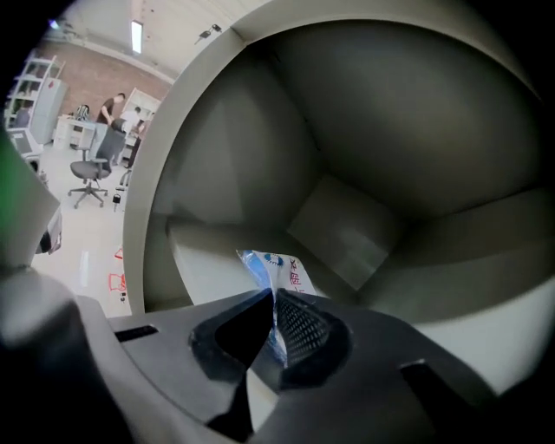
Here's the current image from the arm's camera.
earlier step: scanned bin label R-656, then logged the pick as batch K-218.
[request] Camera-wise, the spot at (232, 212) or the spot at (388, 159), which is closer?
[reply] The spot at (388, 159)
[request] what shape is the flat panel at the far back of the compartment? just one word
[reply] rectangular
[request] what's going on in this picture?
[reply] a gripper is holding a small packet inside a grey box-like compartment, with a room with office chairs and people visible off to the left.
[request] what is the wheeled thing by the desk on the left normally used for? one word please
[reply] sitting
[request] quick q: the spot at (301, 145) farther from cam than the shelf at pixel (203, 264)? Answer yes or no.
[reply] Yes
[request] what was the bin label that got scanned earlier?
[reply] the bin label scanned earlier was R-656.
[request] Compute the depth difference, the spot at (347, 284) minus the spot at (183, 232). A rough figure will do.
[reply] 184 mm
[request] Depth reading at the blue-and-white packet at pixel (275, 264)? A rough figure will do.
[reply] 125 mm
